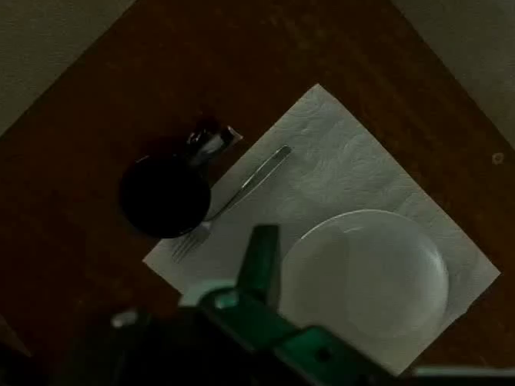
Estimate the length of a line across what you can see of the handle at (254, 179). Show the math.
True size ≈ 11.5 cm
Opposite edges: (216, 218), (288, 146)
Size in pixels = sqrt((288 - 216)^2 + (218 - 146)^2) = 102 px
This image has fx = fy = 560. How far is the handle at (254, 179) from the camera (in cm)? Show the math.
Distance = focal length * true size / size in pixels = 560 * 11.5 / 102 = 63.1 cm
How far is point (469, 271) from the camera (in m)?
0.717
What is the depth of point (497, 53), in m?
1.459
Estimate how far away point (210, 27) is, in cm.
58.8
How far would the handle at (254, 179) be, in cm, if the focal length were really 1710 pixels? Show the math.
Distance = focal length * true size / size in pixels = 1710 * 11.5 / 102 = 192.8 cm
